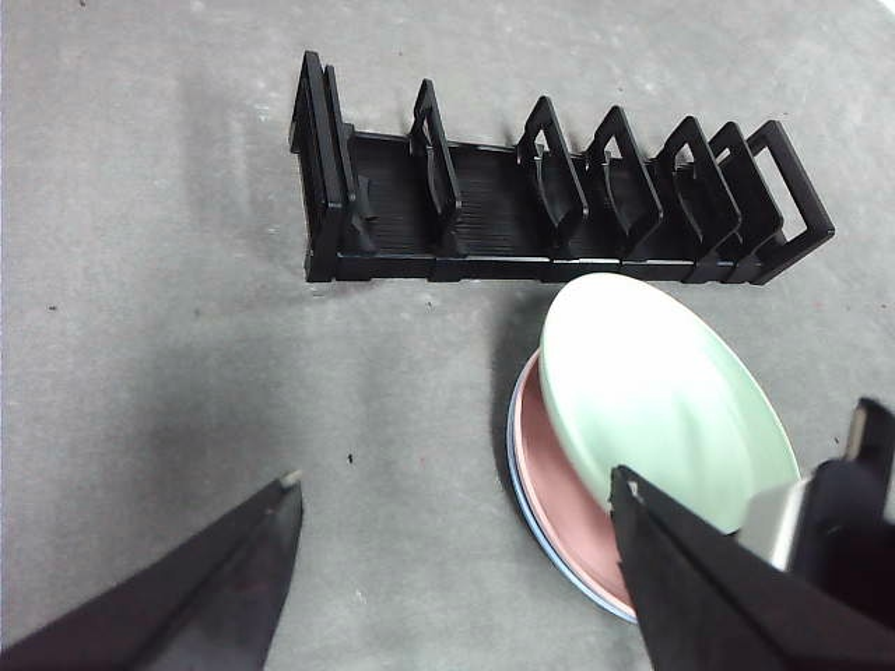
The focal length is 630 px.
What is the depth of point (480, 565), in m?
0.361
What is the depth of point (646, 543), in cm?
10.1
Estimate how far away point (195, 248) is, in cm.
38.9
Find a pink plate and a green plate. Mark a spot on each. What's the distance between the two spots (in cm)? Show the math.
Pink plate: at (553, 482), depth ≈ 39.0 cm
Green plate: at (650, 393), depth ≈ 40.9 cm
Gap in the image plane ≈ 8.5 cm
Depth gap = 40.9 − 39.0 = 1.9 cm
Total distance = √(gap in the image plane² + depth gap²) = √(8.5² + 1.9²) = 8.7 cm
